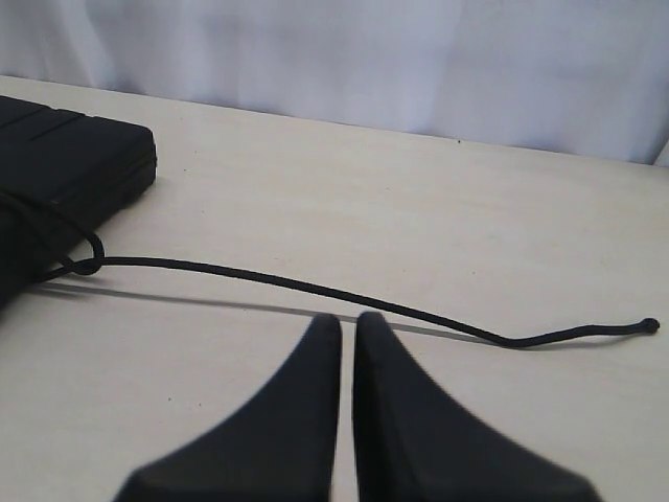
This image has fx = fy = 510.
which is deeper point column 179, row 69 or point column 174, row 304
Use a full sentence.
Of point column 179, row 69 and point column 174, row 304, the one sitting further away is point column 179, row 69.
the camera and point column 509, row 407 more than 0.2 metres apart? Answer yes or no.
Yes
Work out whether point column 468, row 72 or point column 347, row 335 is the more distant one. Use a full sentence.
For point column 468, row 72 versus point column 347, row 335, the deeper object is point column 468, row 72.
